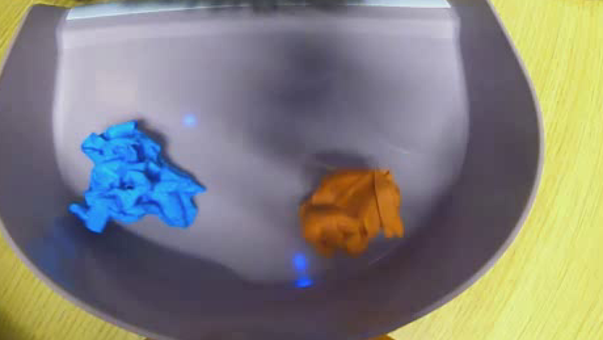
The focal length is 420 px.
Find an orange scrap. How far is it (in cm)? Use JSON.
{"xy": [348, 212], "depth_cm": 15.2}
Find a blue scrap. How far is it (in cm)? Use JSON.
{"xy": [138, 185], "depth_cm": 15.9}
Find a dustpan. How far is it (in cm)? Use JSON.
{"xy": [290, 93], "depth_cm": 16.9}
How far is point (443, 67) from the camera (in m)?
0.167
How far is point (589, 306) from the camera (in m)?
0.157
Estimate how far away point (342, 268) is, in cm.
15.2
